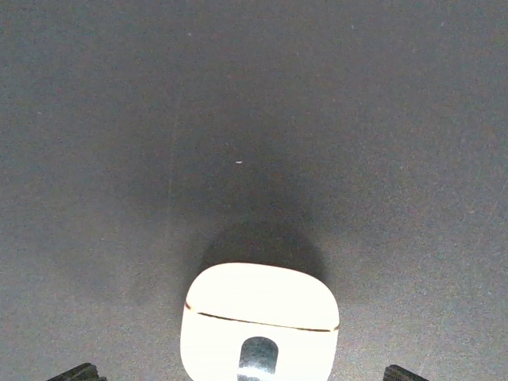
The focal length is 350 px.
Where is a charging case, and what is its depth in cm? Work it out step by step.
Position in the image: (259, 321)
Edges: (182, 321), (340, 321)
Span in pixels = 340 - 182 = 158 px
Actual span: about 5.2 cm
Depth = focal length * actual span / span in pixels = 350 * 5.2 / 158 = 11.5 cm
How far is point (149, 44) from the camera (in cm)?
12.6
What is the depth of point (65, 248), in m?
0.131
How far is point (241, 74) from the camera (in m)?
0.126
